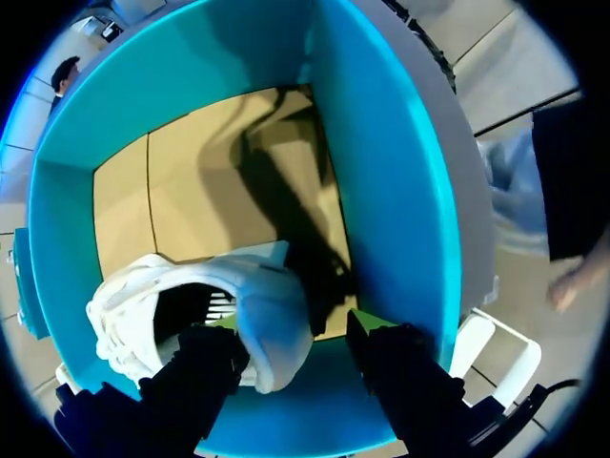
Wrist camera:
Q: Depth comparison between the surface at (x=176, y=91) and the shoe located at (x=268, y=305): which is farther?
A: the surface at (x=176, y=91)
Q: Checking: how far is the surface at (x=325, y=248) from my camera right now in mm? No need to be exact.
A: 191 millimetres
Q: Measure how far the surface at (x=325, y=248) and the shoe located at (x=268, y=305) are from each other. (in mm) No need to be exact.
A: 109 millimetres
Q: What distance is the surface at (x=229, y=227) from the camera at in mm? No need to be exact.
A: 189 millimetres
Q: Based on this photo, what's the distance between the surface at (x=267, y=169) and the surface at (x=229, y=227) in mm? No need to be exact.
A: 68 millimetres
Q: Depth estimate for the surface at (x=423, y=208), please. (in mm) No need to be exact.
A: 65 millimetres
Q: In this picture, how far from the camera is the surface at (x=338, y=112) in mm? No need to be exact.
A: 127 millimetres
